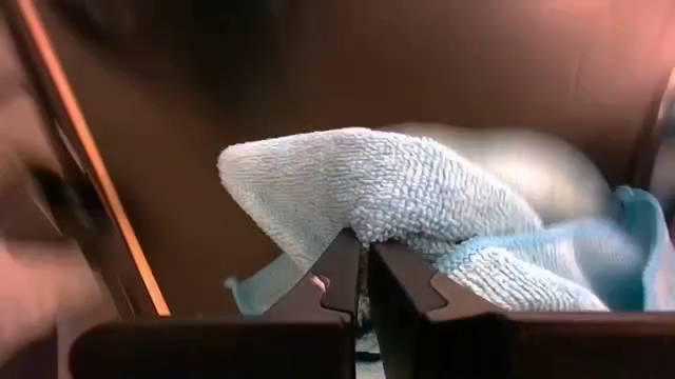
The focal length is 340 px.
The z-distance from the camera to the surface at (321, 27) is 226 mm.
From the viewpoint of this photo, the surface at (581, 100) is 202 mm away.
In this photo, of the surface at (352, 165) and the surface at (121, 136), the more distant one is the surface at (121, 136).
A straight line from the surface at (391, 77) to the surface at (581, 100) would be 113 mm long.
Measured in 3D, the distance from the surface at (121, 136) to the surface at (455, 132) is 209 mm.
Relative to the camera, the surface at (88, 163) sits at a depth of 213 mm.
